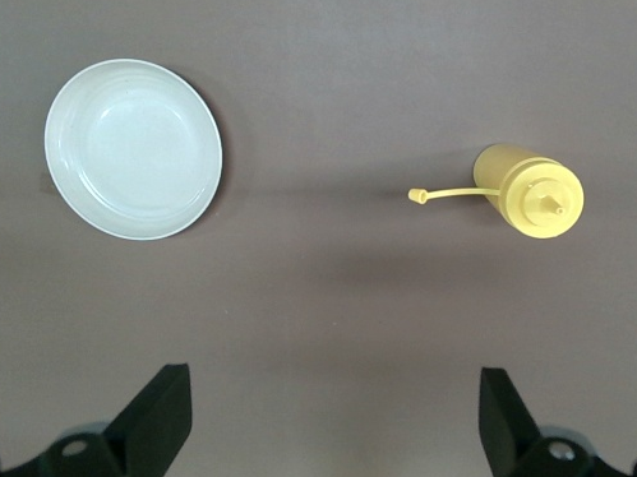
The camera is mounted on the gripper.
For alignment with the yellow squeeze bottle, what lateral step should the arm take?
right: 14.0cm
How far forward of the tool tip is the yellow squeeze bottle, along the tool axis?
approx. 22.5cm
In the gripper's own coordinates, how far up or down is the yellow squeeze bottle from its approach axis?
up: 4.0cm
